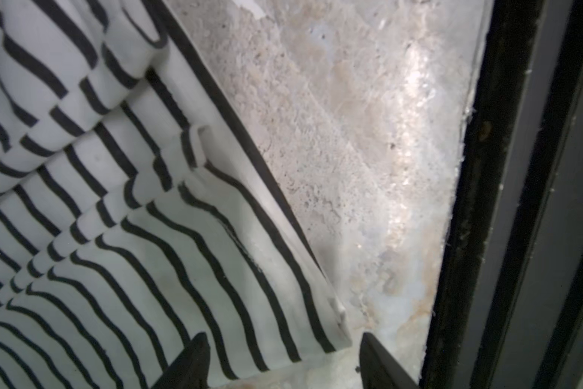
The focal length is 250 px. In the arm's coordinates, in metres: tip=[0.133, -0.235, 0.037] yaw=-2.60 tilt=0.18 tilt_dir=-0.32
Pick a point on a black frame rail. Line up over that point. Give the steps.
Black frame rail: pixel (514, 202)
Going straight down, the gripper lands at: (293, 287)
Offset right in the picture: about 0.090 m
Offset up in the picture: about 0.043 m
Picture right, in the arm's axes = (cos(yaw), sin(yaw)) = (cos(-2.60), sin(-2.60)) = (-0.857, -0.516)
Picture up, in the arm's axes = (-sin(yaw), cos(yaw)) = (0.516, -0.857)
Move = offset right * picture right + offset up * picture up = 0.090 * (-0.857, -0.516) + 0.043 * (0.516, -0.857) = (-0.055, -0.083) m
New position = tip + move = (0.133, -0.235) + (-0.055, -0.083) = (0.078, -0.318) m
Distance to move = sqrt((-0.055)^2 + (-0.083)^2) = 0.100 m
Lined up to begin with (within 0.02 m)? 0.100 >= 0.02, so no
